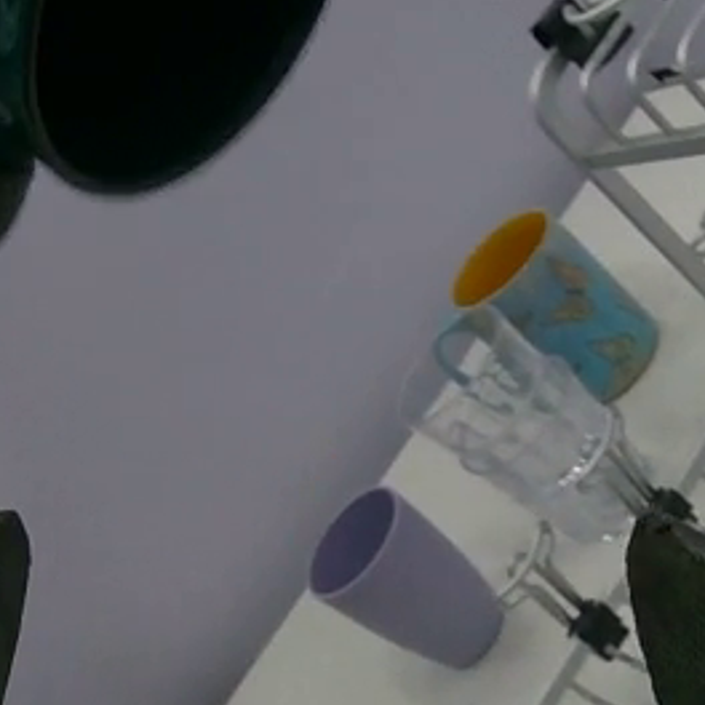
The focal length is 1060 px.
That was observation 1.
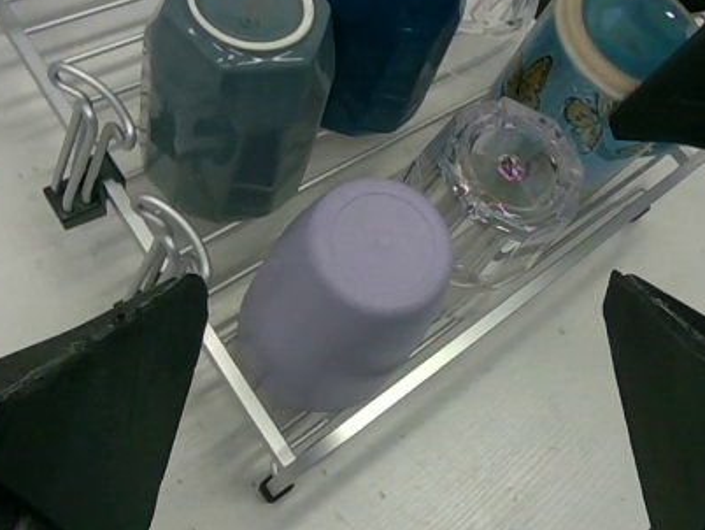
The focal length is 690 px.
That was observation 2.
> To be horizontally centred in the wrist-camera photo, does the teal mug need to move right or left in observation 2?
left
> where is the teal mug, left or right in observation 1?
left
